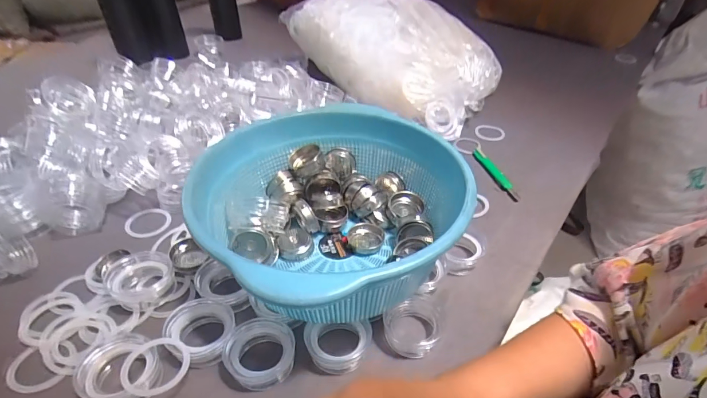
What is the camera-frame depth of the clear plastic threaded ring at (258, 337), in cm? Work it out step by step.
Edge pixels: (222, 354), (295, 354)
Actual size across the line of sight ~ 7.5 cm
Apparent size = 295 - 222 = 73 px
Focal length ~ 390 px
Depth = focal length * actual size / apparent size = 390 * 7.5 / 73 = 40.1 cm
